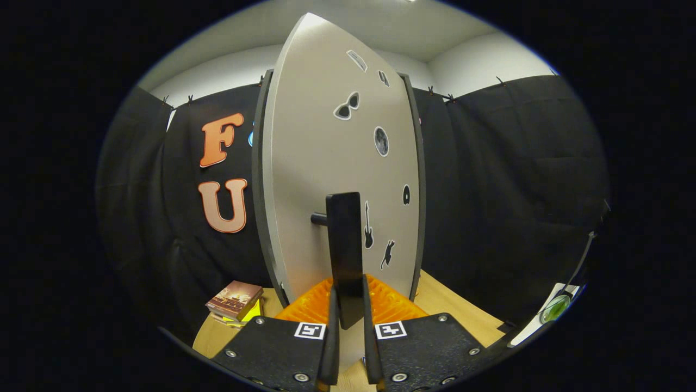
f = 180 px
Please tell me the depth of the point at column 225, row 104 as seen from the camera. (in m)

Roughly 0.620 m.

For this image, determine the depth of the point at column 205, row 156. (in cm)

Close to 60.3 cm.

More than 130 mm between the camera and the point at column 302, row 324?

no

